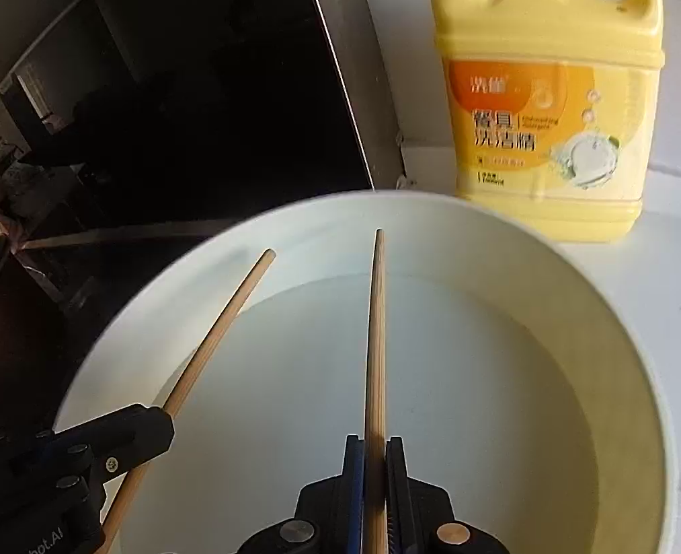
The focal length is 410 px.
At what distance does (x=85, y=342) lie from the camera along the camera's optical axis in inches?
10.88

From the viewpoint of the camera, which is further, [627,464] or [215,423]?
[215,423]

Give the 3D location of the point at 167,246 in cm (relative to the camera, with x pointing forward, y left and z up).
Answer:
(44.3, 19.6, 4.1)

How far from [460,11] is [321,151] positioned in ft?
0.50

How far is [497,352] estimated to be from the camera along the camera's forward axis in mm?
201

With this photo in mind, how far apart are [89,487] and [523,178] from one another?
10.75 inches

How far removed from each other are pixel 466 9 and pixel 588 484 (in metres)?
0.25

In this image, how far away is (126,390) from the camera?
0.23 m

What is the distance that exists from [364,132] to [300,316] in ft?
0.48

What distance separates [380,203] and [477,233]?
0.06m

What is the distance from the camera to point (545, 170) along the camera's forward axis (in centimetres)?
23.5

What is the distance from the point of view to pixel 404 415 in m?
0.19

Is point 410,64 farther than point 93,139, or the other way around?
point 93,139

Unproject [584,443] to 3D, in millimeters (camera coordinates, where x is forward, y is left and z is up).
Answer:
(152, -111, -72)

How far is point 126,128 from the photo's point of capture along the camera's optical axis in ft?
1.20

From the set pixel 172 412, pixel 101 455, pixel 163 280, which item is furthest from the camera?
pixel 163 280

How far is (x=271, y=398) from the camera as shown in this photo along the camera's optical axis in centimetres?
21.9

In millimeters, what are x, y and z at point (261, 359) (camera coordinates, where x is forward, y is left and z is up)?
(242, 48, -48)

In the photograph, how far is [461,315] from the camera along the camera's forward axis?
223 millimetres

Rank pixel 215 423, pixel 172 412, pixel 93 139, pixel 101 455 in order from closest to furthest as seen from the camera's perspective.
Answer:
pixel 101 455
pixel 172 412
pixel 215 423
pixel 93 139

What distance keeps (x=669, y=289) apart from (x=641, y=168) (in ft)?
0.28

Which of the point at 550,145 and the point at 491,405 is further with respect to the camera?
the point at 550,145

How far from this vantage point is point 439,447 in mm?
174
